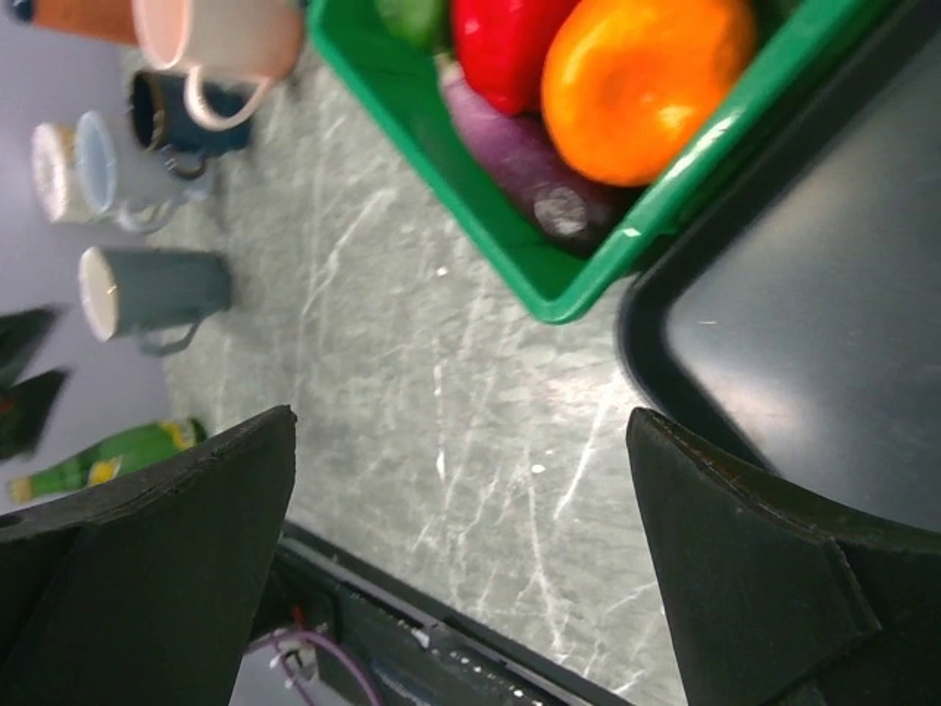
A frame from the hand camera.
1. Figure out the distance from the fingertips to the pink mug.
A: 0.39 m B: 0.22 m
A
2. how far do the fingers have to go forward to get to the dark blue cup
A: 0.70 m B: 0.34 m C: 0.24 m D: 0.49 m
B
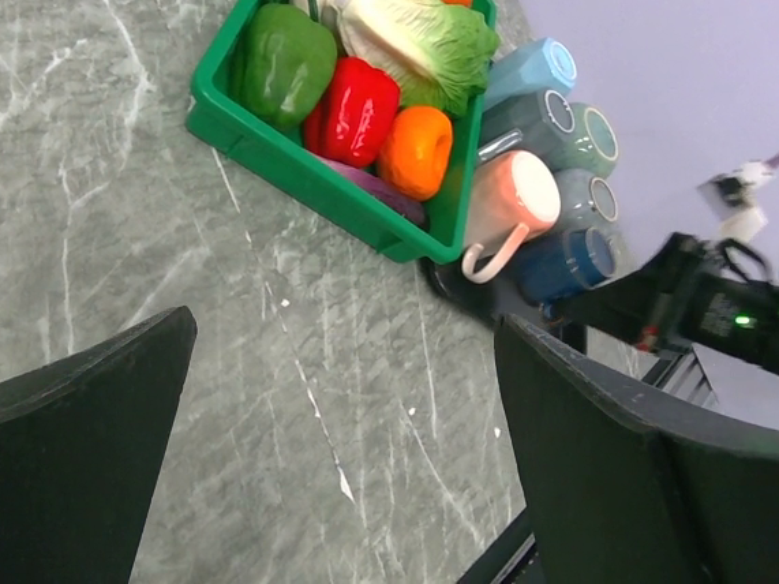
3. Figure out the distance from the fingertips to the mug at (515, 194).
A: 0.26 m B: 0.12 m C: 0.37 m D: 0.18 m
C
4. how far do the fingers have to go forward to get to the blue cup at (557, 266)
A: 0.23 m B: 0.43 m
A
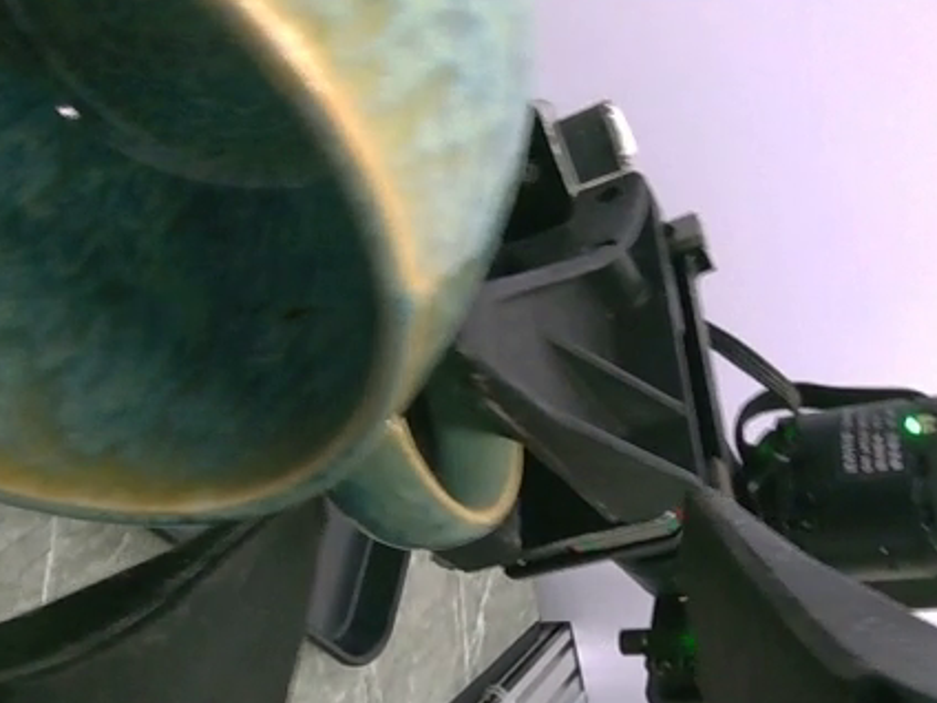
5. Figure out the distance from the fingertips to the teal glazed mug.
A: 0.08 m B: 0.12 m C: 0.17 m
A
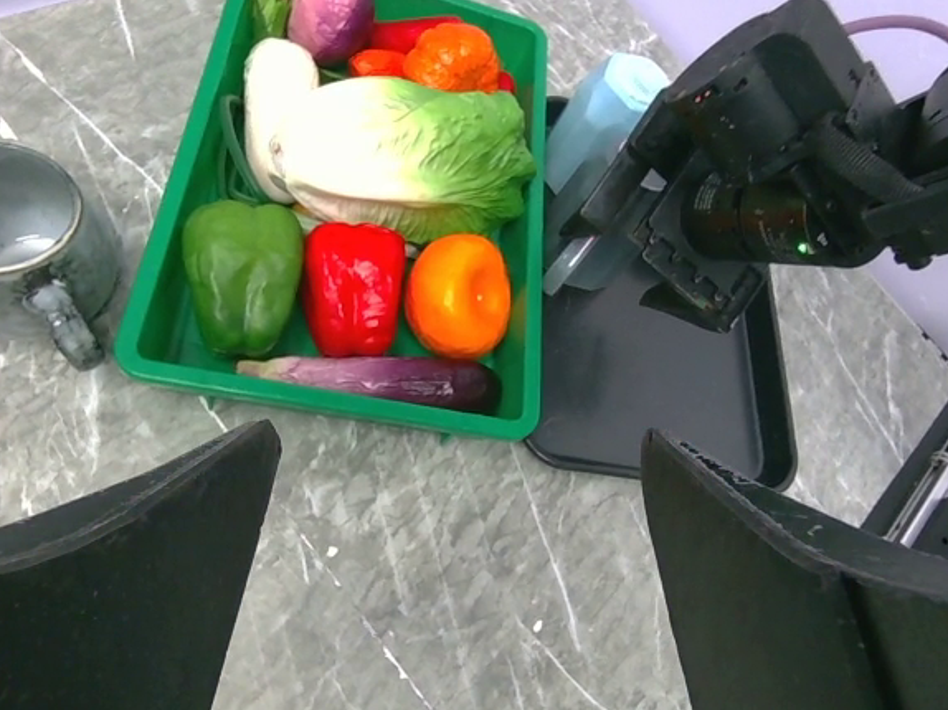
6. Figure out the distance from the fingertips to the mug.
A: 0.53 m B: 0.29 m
B
